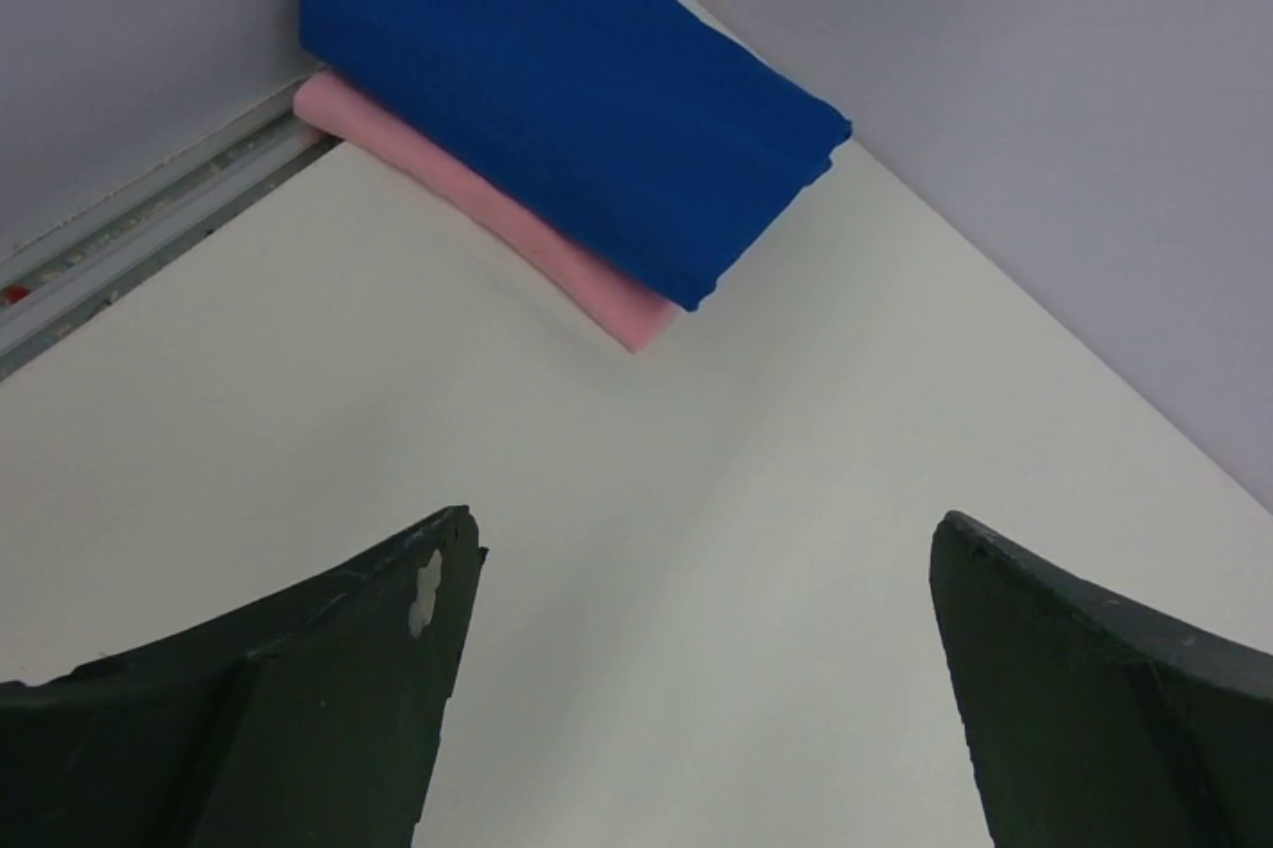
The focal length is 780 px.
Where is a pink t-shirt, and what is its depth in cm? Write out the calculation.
Position in the image: (463, 171)
Edges: (301, 88), (656, 331)
Size in pixels = √((656 − 301)² + (331 − 88)²) = 430 px
True size ≈ 21.8 cm
Depth = focal length × true size ÷ size in pixels = 780 × 21.8 ÷ 430 = 39.5 cm
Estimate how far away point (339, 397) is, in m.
0.346
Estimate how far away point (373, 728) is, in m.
0.103
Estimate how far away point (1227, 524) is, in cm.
63.6
